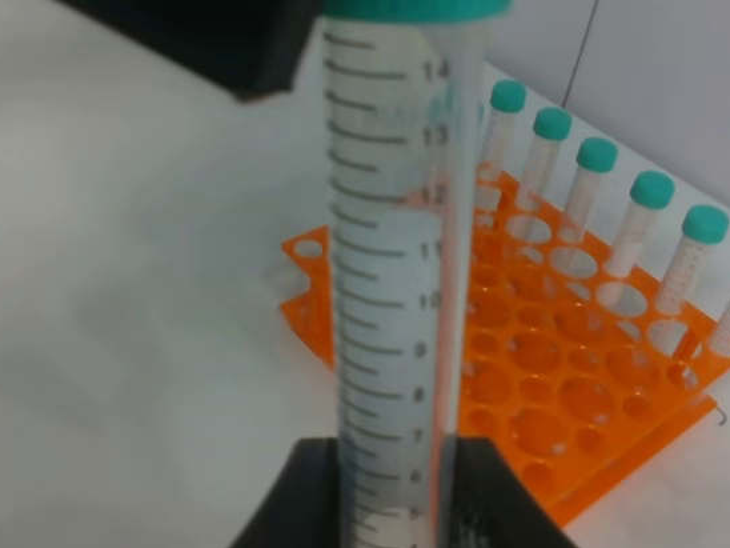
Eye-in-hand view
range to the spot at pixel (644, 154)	26.5 inches
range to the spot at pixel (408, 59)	3.1 inches
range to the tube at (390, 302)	3.6 inches
